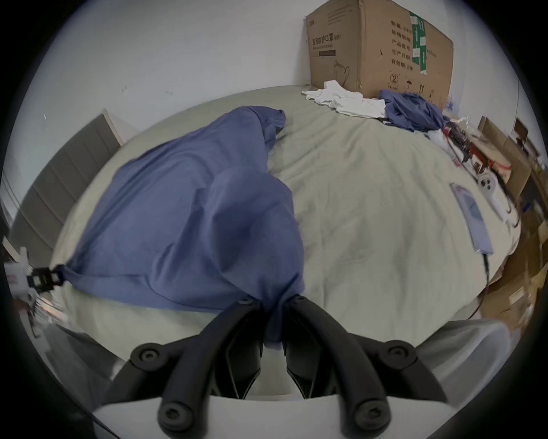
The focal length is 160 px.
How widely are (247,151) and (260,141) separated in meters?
0.032

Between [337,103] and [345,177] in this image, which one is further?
[337,103]

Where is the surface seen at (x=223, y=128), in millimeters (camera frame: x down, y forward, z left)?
(-207, 321, 114)

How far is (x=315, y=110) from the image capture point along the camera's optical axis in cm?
40.8

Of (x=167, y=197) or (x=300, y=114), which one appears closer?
(x=167, y=197)

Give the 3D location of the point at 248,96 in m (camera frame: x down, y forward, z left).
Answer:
(-0.615, 0.655, 0.129)

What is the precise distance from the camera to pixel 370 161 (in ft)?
0.777

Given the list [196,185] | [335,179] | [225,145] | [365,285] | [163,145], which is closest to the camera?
[365,285]

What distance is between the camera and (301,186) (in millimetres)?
216

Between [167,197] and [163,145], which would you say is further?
[163,145]

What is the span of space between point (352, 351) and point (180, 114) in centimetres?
116.9

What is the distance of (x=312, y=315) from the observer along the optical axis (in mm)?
71

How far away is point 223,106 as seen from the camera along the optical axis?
591 millimetres

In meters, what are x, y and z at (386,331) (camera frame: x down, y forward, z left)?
(0.103, 0.101, -0.103)

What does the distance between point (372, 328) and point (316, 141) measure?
30.7cm

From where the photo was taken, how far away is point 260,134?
11.03 inches

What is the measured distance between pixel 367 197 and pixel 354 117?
32.6cm

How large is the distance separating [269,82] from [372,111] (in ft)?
2.535

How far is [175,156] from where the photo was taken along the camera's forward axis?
12.13 inches

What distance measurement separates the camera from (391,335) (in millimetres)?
98

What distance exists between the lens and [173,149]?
0.337m

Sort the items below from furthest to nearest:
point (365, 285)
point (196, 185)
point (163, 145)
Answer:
point (163, 145), point (196, 185), point (365, 285)

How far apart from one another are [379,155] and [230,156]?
0.273m
